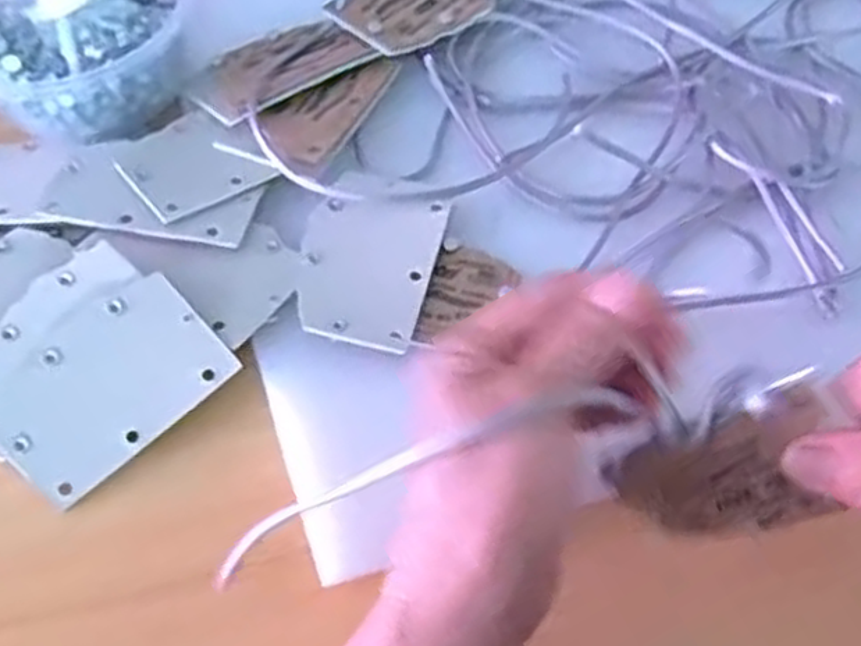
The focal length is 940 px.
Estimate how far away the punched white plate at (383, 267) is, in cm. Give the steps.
Edges: (374, 200), (374, 351)
Physical span ≈ 6.2 cm
Span in the image = 351 - 200 = 151 px
Distance = focal length × physical span / span in the image = 940 × 6.2 / 151 = 38.6 cm
